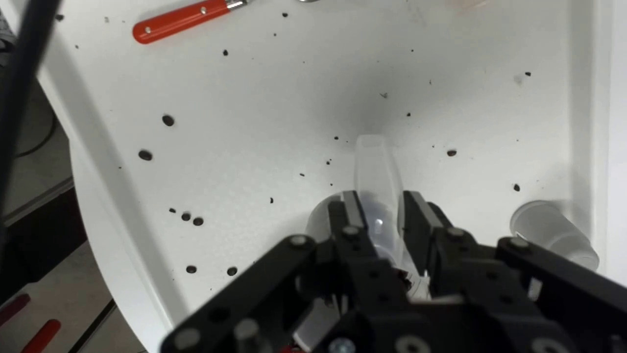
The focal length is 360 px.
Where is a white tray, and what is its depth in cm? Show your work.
Pixel: (262, 103)
Endpoints: (81, 164), (606, 164)
Apparent span = 606 - 81 = 525 px
True span ≈ 48.4 cm
Distance from the camera = focal length × true span / apparent span = 360 × 48.4 / 525 = 33.2 cm
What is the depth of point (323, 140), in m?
0.33
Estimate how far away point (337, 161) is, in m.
0.34
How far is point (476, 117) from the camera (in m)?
0.32
